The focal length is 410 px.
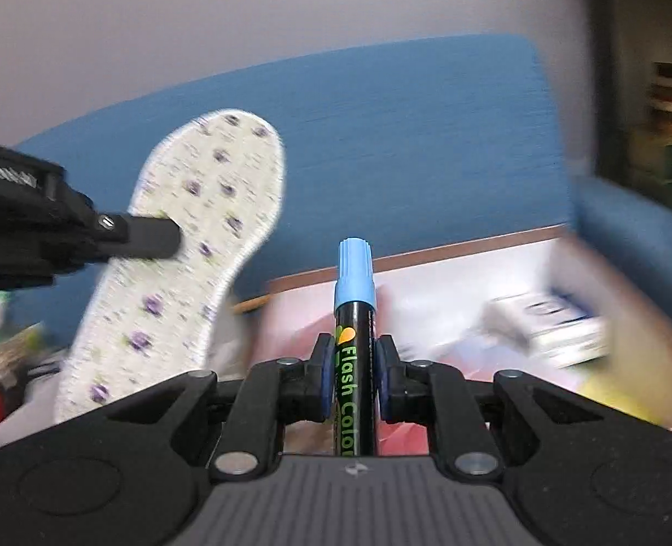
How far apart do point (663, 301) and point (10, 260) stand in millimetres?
445

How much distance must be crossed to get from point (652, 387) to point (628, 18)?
51.8cm

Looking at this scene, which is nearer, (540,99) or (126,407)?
(126,407)

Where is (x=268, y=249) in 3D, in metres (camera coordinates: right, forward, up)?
(-0.070, 0.423, 0.024)

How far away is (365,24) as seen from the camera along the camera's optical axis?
0.438 meters

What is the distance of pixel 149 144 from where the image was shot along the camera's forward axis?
416 mm

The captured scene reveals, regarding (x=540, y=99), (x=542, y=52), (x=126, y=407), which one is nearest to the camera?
(x=126, y=407)

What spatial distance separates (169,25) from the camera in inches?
17.05

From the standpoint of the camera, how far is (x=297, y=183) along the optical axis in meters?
0.413

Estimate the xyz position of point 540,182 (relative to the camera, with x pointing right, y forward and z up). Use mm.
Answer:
(221, 397, 97)

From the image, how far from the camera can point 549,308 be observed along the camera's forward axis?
0.345 m

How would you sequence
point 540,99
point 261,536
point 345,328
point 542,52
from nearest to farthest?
point 261,536 → point 345,328 → point 540,99 → point 542,52

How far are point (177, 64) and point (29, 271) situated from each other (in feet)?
1.346

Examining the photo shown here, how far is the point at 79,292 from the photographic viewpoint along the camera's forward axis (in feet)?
1.450

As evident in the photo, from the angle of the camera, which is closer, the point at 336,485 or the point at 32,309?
the point at 336,485

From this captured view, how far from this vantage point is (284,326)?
0.402 meters

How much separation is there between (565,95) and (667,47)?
22.3 cm

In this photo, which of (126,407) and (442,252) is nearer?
(126,407)

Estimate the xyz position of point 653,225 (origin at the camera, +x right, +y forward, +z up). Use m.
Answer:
(0.312, 0.314, 0.043)

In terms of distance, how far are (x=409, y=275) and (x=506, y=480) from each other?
351 mm

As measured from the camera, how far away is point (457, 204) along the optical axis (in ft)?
1.333

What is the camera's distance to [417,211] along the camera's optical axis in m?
0.410

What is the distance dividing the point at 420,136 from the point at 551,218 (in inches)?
6.70
